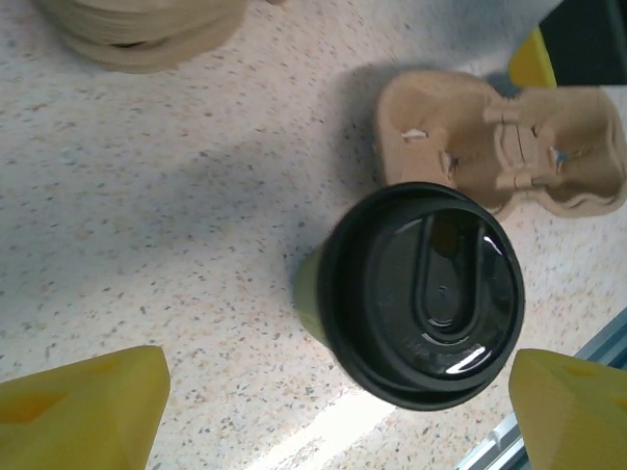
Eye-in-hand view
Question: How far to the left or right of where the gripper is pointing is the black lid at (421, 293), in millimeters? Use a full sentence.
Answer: Measured left/right from the fingertips, the black lid at (421, 293) sits 30 mm to the right.

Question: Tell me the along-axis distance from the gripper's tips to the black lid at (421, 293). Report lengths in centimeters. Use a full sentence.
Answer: For the fingertips to be even with the black lid at (421, 293), the arm must advance 5.0 cm.

